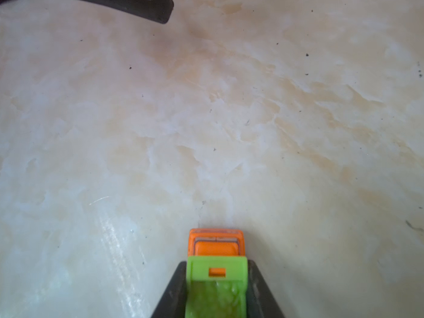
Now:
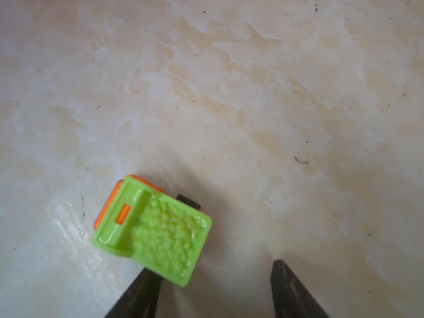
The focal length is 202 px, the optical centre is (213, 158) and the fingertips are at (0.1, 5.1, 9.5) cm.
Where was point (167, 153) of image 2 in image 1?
[274, 199]
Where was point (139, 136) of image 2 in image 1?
[249, 179]
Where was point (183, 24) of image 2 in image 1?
[287, 84]
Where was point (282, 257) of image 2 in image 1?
out of view
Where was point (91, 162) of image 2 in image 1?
[207, 197]
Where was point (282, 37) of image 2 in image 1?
[385, 100]
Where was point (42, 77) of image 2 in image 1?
[171, 121]
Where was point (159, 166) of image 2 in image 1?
[267, 211]
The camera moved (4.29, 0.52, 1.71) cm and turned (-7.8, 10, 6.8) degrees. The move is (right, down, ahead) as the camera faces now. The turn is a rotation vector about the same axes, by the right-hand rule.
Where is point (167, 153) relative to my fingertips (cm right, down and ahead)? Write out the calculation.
Same point in image 1: (274, 199)
Lens distortion: small
Without the rotation = (274, 199) rotated by (7.8, -10, -6.8) degrees = (239, 165)
Disparity in x = 239 − 167 = 72 px
Pixels from centre = 239 − 213 = 26 px
Depth = (focal length × move right − pixels from centre × move ahead) / disparity = (202 × 4.29 − 26 × 1.71) / 72 = (866.58 − 44.46) / 72 = 822.12 / 72 = 11.4 cm
Right of the camera = (x − centre x) × depth / focal length = (167 − 213) × 11.4 / 202 = -2.6 cm
Down from the camera = (y − centre y) × depth / focal length = (153 − 158) × 11.4 / 202 = -0.3 cm
Offset = (right, down, depth) − fingertips = (-2.6, -0.3, 11.4) − (0.1, 5.1, 9.5) = (-2.7, -5.4, 1.9) cm
If I closed now, would that point be between the fingertips? no
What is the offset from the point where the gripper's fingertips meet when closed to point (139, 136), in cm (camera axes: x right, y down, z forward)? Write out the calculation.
Same point in image 1: (249, 179)
Lens distortion: small
Without the rotation = (249, 179) rotated by (7.8, -10, -6.8) degrees = (214, 149)
Disparity in x = 214 − 139 = 75 px
Pixels from centre = 214 − 213 = 1 px
Depth = (focal length × move right − pixels from centre × move ahead) / disparity = (202 × 4.29 − 1 × 1.71) / 75 = (866.58 − 1.71) / 75 = 864.87 / 75 = 11.5 cm
Right of the camera = (x − centre x) × depth / focal length = (139 − 213) × 11.5 / 202 = -4.2 cm
Down from the camera = (y − centre y) × depth / focal length = (136 − 158) × 11.5 / 202 = -1.3 cm
Offset = (right, down, depth) − fingertips = (-4.2, -1.3, 11.5) − (0.1, 5.1, 9.5) = (-4.3, -6.4, 2.0) cm
If I closed now, would that point be between the fingertips? no
